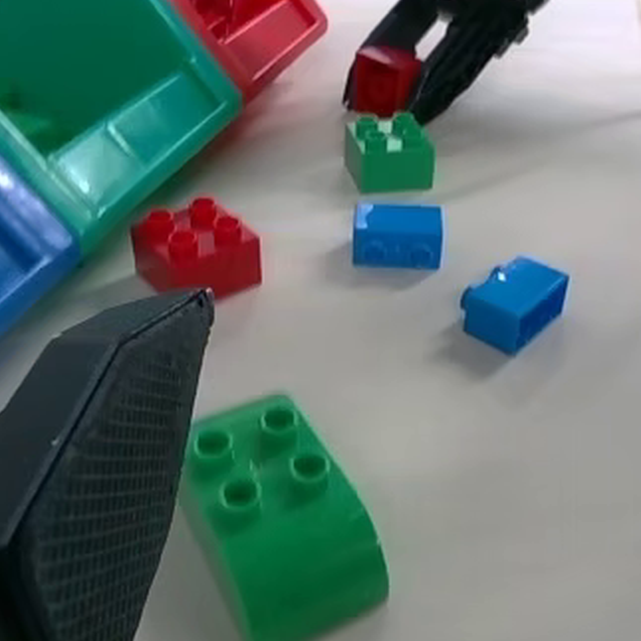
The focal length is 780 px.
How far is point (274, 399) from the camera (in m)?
0.188
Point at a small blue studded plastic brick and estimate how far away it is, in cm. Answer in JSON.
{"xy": [395, 237], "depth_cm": 26.8}
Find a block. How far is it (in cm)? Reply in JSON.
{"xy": [276, 516], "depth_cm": 16.0}
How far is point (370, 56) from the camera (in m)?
0.361
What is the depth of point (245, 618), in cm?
14.9
